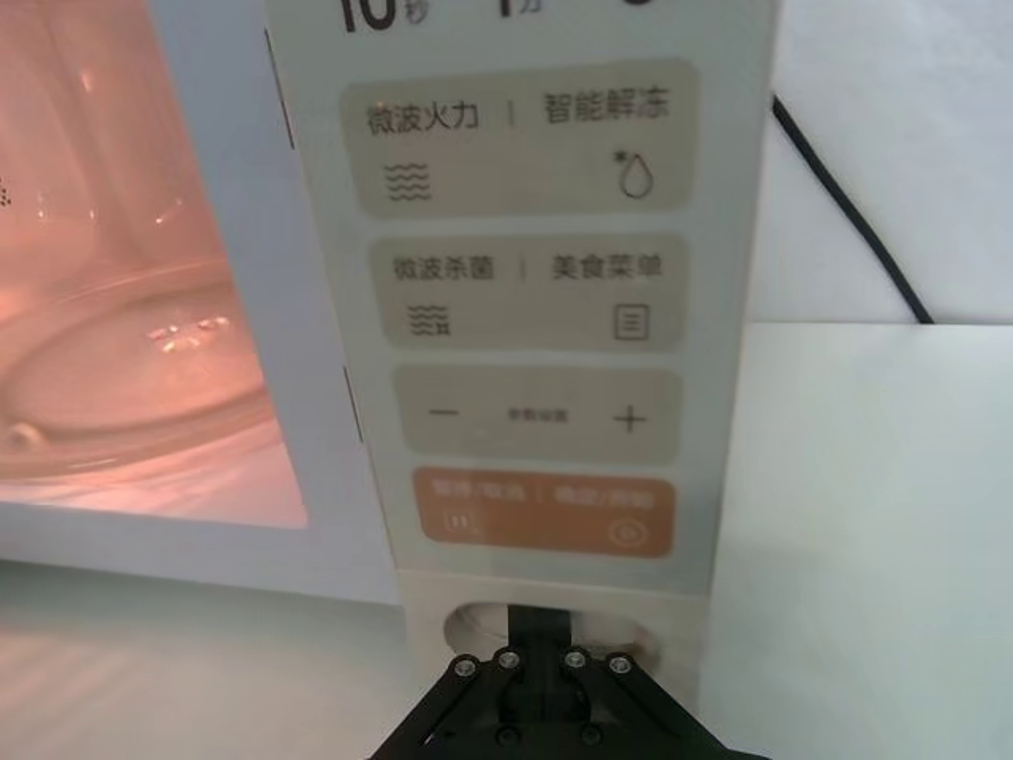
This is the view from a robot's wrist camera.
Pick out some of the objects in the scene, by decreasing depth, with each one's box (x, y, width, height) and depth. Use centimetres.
1. black power cord: [772, 95, 163, 230]; 35.4 cm
2. glass turntable plate: [0, 263, 272, 215]; 31.5 cm
3. white microwave oven: [0, 0, 396, 602]; 28.2 cm

